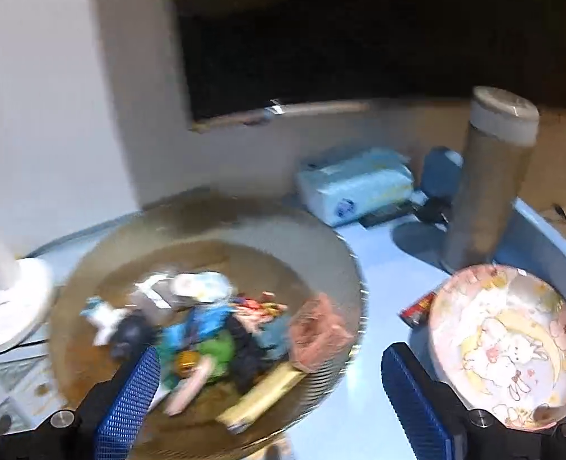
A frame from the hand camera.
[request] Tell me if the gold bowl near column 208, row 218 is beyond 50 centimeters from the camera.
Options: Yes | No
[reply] No
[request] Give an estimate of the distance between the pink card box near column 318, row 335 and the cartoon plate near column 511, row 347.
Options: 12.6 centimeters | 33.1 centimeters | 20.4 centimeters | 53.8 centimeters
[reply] 20.4 centimeters
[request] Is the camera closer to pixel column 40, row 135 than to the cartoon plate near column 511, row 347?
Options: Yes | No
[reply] No
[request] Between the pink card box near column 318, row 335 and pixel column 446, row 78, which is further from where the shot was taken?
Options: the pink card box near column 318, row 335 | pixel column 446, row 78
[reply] pixel column 446, row 78
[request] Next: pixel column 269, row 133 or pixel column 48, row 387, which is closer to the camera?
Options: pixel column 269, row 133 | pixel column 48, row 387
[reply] pixel column 48, row 387
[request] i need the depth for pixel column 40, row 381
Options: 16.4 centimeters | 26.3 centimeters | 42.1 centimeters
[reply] 26.3 centimeters
